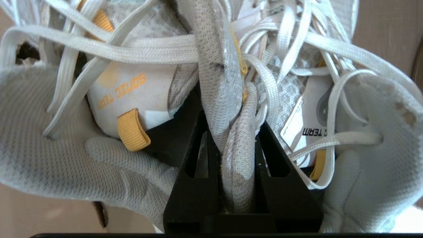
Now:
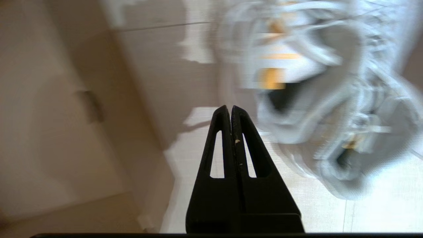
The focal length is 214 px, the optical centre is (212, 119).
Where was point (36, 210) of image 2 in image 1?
out of view
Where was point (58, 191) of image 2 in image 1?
out of view
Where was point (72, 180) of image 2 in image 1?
out of view
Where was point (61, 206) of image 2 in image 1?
out of view
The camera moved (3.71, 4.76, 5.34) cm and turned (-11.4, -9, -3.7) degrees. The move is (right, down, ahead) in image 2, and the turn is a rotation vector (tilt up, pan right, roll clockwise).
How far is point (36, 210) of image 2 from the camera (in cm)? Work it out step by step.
In image 1: out of view, so can't triangulate
Depth ≈ 31.6 cm
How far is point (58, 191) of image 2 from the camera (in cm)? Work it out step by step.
In image 1: out of view, so can't triangulate
Depth ≈ 30.6 cm
